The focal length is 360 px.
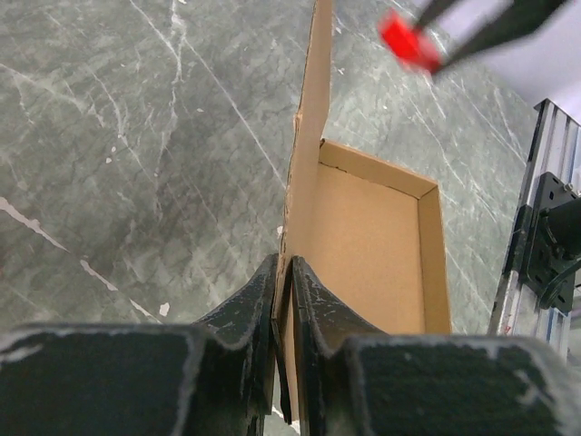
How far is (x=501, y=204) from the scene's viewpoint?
1.434ft

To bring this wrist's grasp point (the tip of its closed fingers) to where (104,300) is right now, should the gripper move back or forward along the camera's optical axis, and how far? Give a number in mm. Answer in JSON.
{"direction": "forward", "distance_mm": 82}

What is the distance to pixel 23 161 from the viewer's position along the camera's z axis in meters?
0.246

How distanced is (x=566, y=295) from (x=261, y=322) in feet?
1.478

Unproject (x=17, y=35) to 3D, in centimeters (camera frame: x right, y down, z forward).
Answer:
(-21.7, -14.7, 28.2)

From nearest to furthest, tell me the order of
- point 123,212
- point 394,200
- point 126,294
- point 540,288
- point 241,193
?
point 126,294
point 123,212
point 241,193
point 394,200
point 540,288

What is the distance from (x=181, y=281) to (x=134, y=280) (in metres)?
0.031

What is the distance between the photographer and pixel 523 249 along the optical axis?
1.362ft

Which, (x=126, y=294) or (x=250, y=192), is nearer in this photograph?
(x=126, y=294)

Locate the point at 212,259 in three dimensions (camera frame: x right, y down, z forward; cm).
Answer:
(-5.8, 3.0, 27.1)

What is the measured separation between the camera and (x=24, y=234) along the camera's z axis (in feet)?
0.751

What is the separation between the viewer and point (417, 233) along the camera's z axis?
1.168 feet

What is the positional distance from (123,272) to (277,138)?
18.2 centimetres

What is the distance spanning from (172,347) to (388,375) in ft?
0.068

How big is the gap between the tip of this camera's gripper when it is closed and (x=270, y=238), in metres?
0.148

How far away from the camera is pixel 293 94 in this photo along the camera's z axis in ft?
1.225

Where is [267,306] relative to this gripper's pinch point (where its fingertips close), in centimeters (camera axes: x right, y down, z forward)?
(-0.7, 0.5, -4.9)

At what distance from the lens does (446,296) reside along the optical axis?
1.008ft

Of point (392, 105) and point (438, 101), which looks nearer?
point (392, 105)

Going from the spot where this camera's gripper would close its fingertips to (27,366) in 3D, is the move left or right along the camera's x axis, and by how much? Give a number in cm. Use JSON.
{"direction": "left", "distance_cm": 2.5}

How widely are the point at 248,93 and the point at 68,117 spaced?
15.9 cm

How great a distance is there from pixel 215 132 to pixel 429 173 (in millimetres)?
246

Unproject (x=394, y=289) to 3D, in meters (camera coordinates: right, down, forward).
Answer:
(0.094, 0.062, 0.318)

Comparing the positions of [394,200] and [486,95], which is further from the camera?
[486,95]

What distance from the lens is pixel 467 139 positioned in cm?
46.5

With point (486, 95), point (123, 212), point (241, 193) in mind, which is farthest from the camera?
point (486, 95)

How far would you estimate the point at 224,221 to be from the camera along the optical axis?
28.7 centimetres
